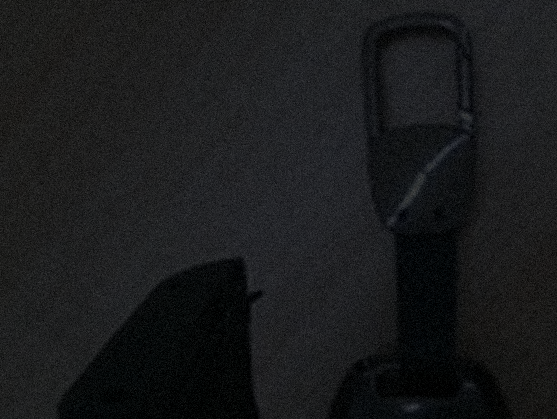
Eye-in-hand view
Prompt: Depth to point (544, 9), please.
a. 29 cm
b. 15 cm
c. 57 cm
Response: b

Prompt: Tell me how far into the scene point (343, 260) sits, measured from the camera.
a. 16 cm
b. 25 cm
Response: a

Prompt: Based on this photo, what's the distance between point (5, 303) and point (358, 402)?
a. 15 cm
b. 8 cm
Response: b

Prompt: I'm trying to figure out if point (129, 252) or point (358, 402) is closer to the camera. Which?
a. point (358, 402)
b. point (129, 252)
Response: a

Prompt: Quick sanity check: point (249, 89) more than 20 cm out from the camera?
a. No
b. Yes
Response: a

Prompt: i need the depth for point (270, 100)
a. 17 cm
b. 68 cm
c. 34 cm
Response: a

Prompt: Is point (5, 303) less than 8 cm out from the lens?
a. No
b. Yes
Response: a

